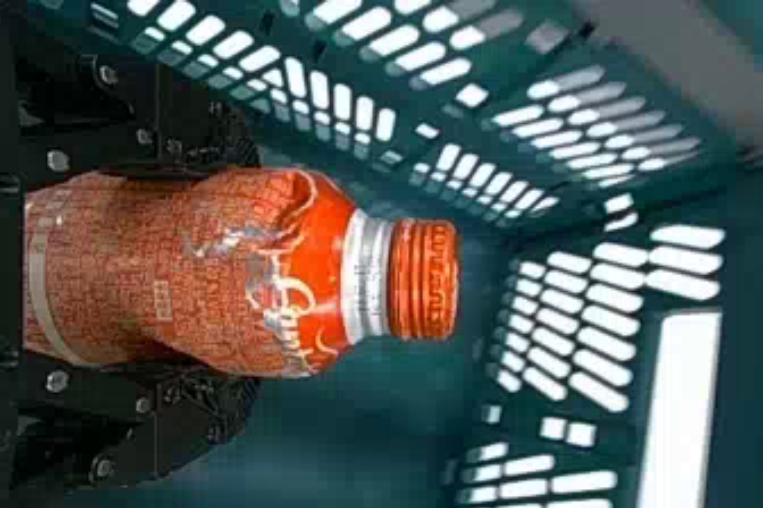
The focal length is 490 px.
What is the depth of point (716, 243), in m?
0.240
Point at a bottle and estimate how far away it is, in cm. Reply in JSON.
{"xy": [182, 273], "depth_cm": 13.4}
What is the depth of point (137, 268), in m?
0.138
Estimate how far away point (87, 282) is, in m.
0.143
